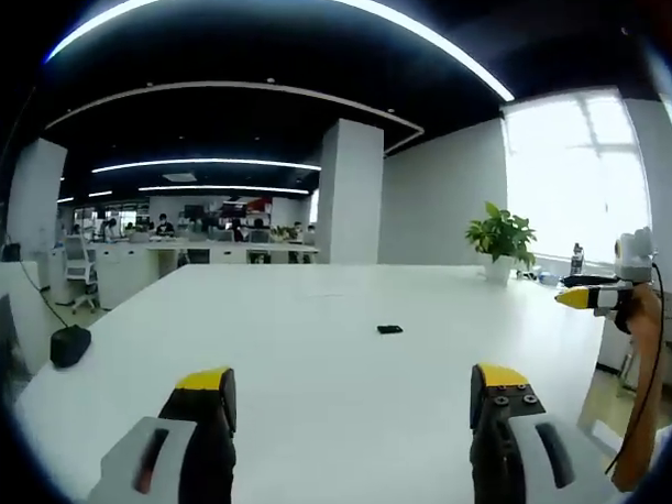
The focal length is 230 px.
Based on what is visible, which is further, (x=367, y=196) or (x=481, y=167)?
(x=367, y=196)

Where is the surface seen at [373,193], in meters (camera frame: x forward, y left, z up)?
(3.543, -0.581, 0.925)

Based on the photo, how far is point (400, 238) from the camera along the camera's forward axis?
3.713 metres

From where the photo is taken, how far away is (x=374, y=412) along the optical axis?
0.165 m

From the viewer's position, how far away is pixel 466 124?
249.7cm

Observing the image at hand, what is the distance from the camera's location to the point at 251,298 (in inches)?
19.10

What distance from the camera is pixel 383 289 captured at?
655mm

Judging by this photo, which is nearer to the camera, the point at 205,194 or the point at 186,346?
the point at 186,346

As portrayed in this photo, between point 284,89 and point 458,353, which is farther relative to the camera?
point 284,89

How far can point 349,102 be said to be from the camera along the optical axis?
2667mm

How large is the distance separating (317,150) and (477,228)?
13.040 feet

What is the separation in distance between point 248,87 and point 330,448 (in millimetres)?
3337

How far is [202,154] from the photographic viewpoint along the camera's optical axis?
4157 mm

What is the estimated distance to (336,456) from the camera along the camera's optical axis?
0.116 metres

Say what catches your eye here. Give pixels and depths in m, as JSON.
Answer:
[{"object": "small plastic buckle", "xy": [389, 329], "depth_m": 0.361}, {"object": "broad smooth worktop", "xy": [314, 349], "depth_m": 0.285}]

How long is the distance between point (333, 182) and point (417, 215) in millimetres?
1350

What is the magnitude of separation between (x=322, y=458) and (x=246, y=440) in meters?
0.056

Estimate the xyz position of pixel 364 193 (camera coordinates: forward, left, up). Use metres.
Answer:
(3.490, -0.435, 0.907)
